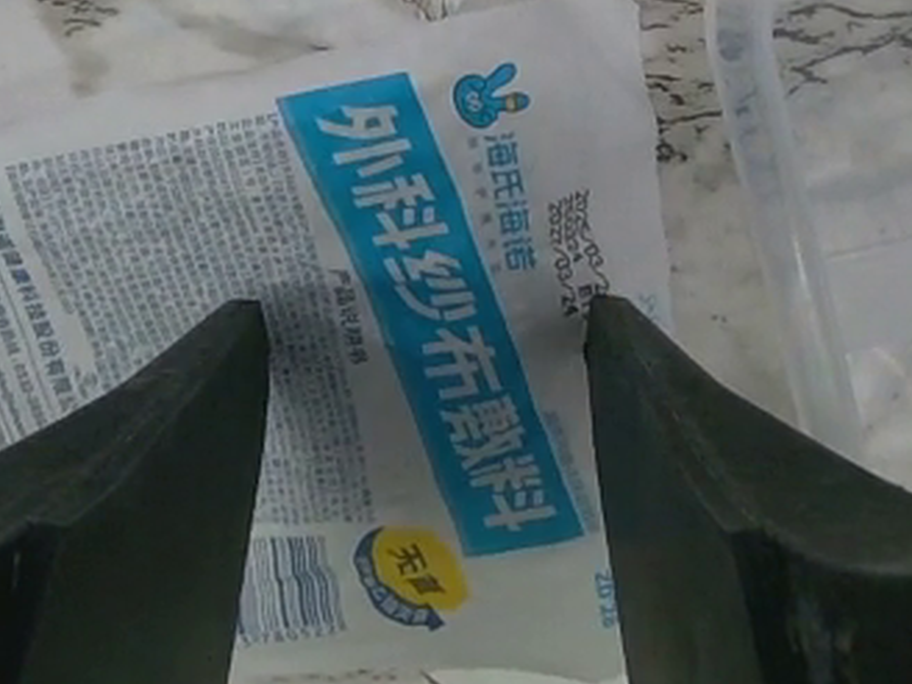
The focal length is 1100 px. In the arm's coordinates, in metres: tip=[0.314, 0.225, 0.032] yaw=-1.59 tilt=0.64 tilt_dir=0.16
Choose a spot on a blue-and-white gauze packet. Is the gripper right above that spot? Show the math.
Blue-and-white gauze packet: pixel (407, 204)
Where the gripper would land: (427, 319)
Gap right in the image ≈ -0.002 m
Gap up in the image ≈ 0.017 m
Image right, in the arm's axes = (cos(yaw), sin(yaw)) = (cos(-1.59), sin(-1.59)) = (-0.019, -1.000)
Image up, in the arm's axes = (-sin(yaw), cos(yaw)) = (1.000, -0.019)
Move = gap right · image right + gap up · image up = -0.002 · (-0.019, -1.000) + 0.017 · (1.000, -0.019) = (0.017, 0.002) m
New position = tip + move = (0.314, 0.225) + (0.017, 0.002) = (0.331, 0.227) m
Length of the move = √(0.017² + 0.002²) = 0.017 m
Lined up (within 0.02 m)? 0.017 < 0.02, so yes
